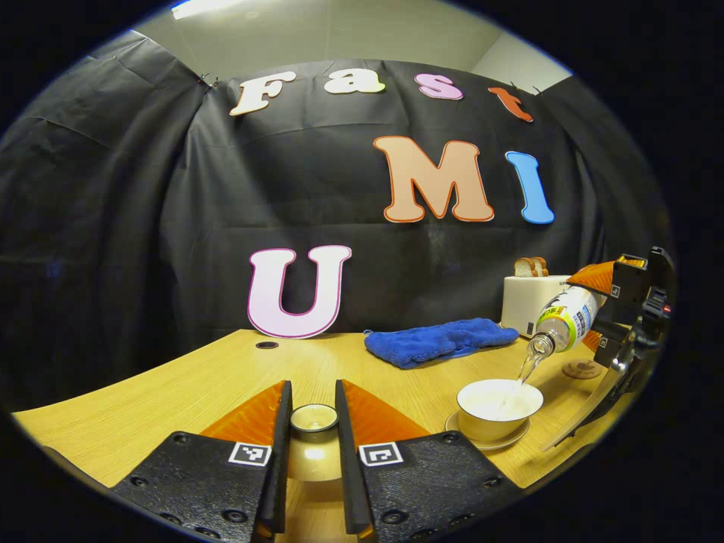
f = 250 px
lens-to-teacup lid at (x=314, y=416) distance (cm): 9.2
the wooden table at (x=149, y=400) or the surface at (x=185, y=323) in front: wooden table at (x=149, y=400)
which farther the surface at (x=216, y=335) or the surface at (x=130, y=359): surface at (x=216, y=335)
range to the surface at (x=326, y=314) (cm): 67.1
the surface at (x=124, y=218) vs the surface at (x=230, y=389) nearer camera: surface at (x=230, y=389)
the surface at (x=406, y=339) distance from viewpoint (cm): 48.1
